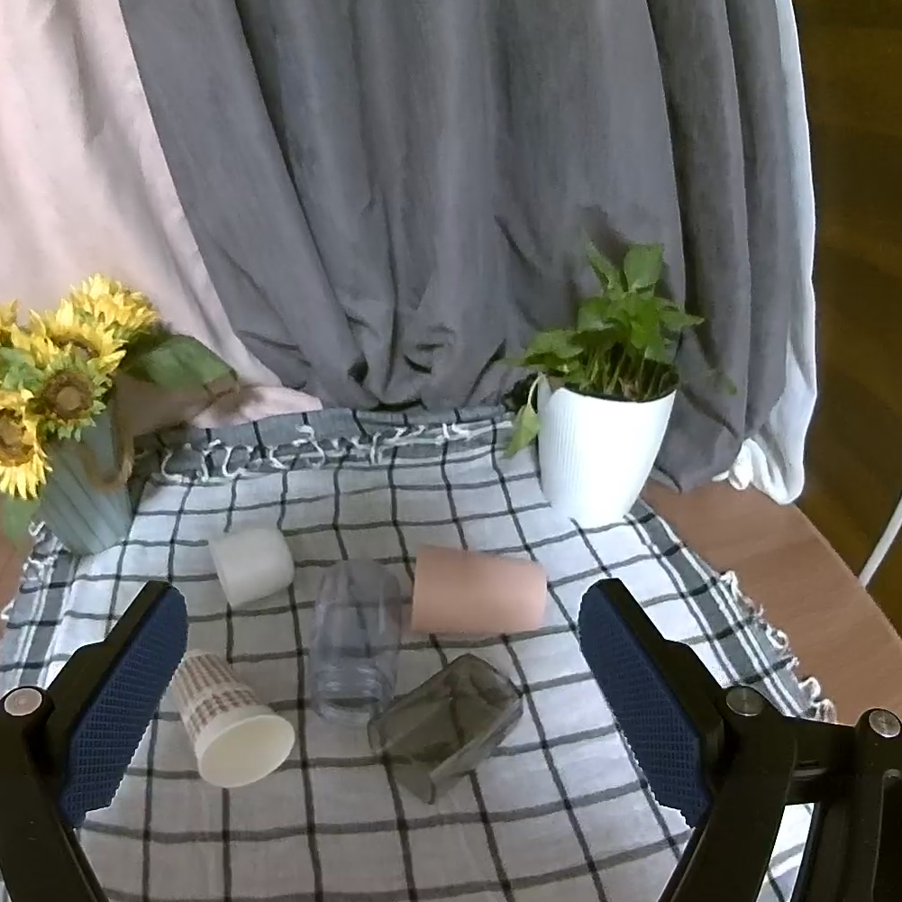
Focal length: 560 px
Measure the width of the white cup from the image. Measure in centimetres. 6.9 cm.
